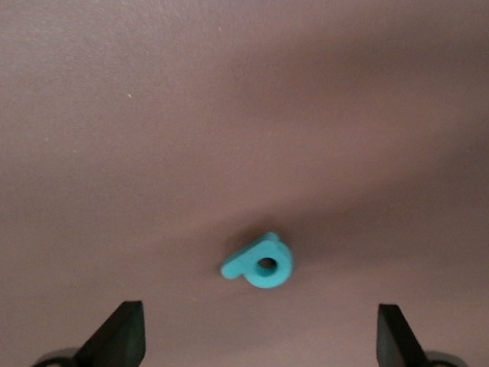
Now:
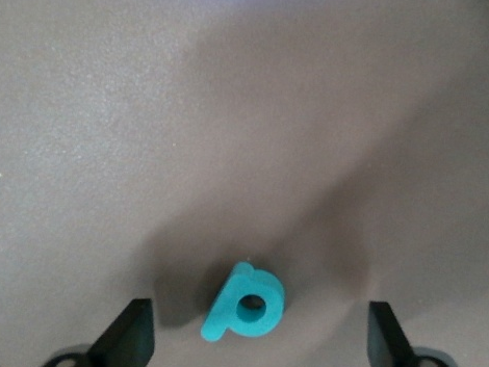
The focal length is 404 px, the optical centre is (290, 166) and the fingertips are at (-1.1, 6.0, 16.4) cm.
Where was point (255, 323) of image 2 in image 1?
[266, 278]
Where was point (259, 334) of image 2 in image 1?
[268, 286]
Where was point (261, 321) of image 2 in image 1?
[271, 278]
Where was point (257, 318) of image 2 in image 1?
[268, 275]
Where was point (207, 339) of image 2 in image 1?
[226, 283]
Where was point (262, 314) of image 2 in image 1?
[273, 273]
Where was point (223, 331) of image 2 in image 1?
[239, 280]
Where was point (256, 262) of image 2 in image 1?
[278, 235]
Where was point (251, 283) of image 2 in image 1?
[270, 250]
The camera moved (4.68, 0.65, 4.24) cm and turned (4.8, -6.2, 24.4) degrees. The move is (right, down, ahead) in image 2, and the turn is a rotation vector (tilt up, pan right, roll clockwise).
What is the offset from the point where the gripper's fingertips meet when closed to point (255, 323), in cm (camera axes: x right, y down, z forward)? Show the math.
In image 1: (266, 278)
Lens distortion: small
Without the rotation = (266, 278) rotated by (-4.8, 6.2, -24.4) degrees = (366, 306)
Disparity in x = 366 - 255 = 111 px
Pixels from centre = 366 - 290 = 76 px
Depth = (focal length · move right - pixels from centre · move ahead) / disparity = (404 · 4.68 - 76 · 4.24) / 111 = (1890.72 - 322.24) / 111 = 1568.48 / 111 = 14.1 cm
Right of the camera = (x - centre x) · depth / focal length = (255 - 290) · 14.1 / 404 = -1.2 cm
Down from the camera = (y - centre y) · depth / focal length = (323 - 166) · 14.1 / 404 = 5.5 cm
Offset = (right, down, depth) - fingertips = (-1.2, 5.5, 14.1) - (-1.1, 6.0, 16.4) = (-0.1, -0.5, -2.3) cm
Is that point where the fingertips would close? yes
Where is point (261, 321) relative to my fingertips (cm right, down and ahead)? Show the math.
In image 1: (271, 278)
Lens distortion: small
Without the rotation = (271, 278) rotated by (-4.8, 6.2, -24.4) degrees = (371, 304)
Disparity in x = 371 - 261 = 110 px
Pixels from centre = 371 - 290 = 81 px
Depth = (focal length · move right - pixels from centre · move ahead) / disparity = (404 · 4.68 - 81 · 4.24) / 110 = (1890.72 - 343.44) / 110 = 1547.28 / 110 = 14.1 cm
Right of the camera = (x - centre x) · depth / focal length = (261 - 290) · 14.1 / 404 = -1.0 cm
Down from the camera = (y - centre y) · depth / focal length = (321 - 166) · 14.1 / 404 = 5.4 cm
Offset = (right, down, depth) - fingertips = (-1.0, 5.4, 14.1) - (-1.1, 6.0, 16.4) = (0.1, -0.6, -2.3) cm
Is that point where the fingertips would close? yes
